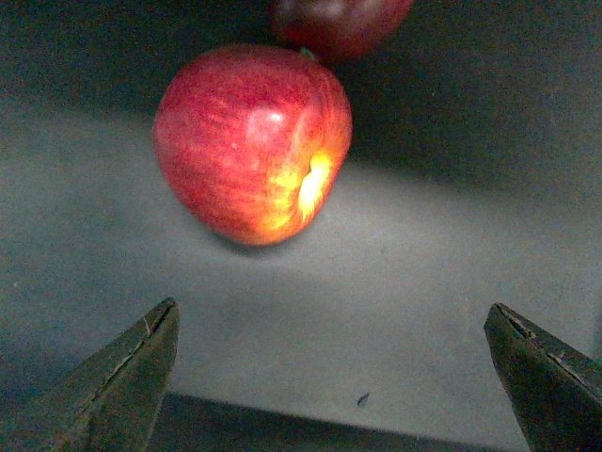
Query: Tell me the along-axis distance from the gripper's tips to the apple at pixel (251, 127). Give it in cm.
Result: 4.7
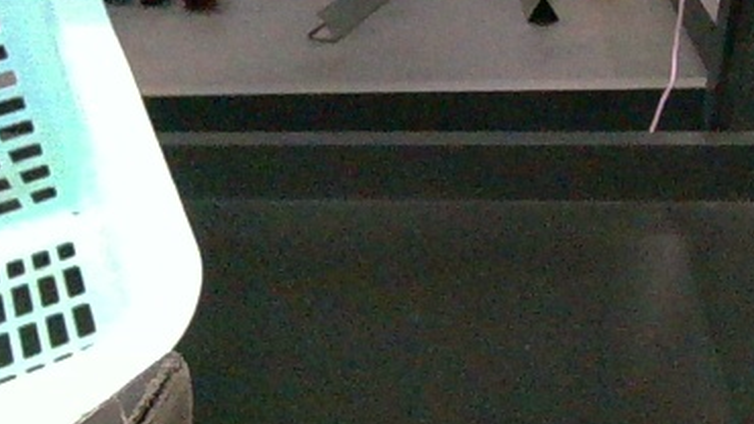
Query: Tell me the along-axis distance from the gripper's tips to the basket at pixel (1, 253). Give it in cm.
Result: 29.4
